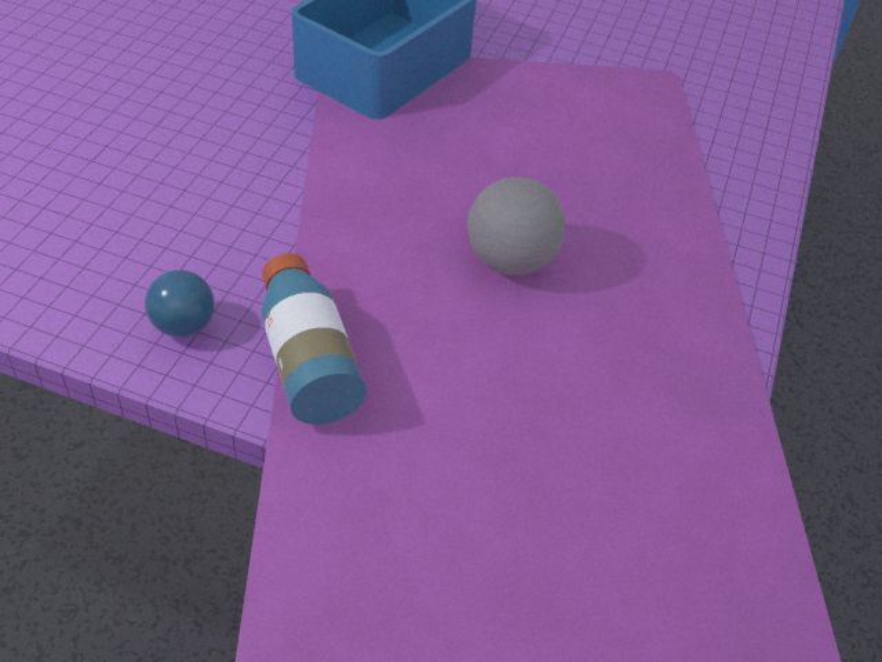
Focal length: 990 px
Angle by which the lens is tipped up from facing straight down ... 42°
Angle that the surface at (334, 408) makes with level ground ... 90°
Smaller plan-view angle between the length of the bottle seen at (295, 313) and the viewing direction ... 24°
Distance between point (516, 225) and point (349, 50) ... 229 mm
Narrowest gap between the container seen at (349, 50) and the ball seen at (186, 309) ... 236 mm
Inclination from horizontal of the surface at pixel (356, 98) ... 90°
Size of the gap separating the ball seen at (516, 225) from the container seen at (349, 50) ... 153 mm
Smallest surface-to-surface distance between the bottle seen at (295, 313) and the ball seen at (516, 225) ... 105 mm
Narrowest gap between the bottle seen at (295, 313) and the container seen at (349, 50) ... 199 mm
